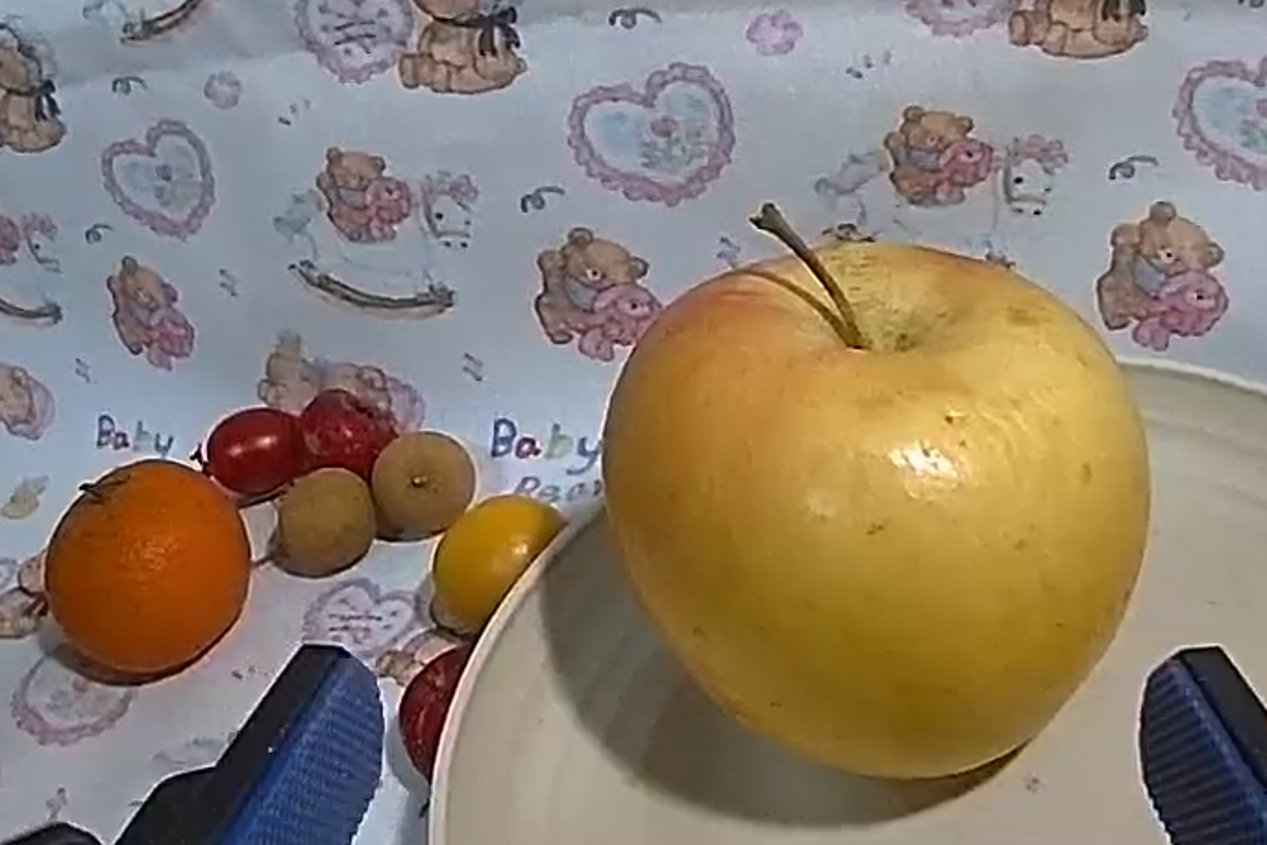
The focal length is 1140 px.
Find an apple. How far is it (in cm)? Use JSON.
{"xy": [872, 461], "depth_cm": 15.0}
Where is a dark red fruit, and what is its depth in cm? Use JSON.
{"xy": [348, 428], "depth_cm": 26.4}
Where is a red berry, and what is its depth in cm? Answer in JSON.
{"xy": [430, 694], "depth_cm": 19.4}
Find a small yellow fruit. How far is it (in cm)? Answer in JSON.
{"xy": [491, 544], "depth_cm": 22.1}
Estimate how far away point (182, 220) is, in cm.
26.6
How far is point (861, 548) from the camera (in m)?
0.147
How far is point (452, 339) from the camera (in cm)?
27.5
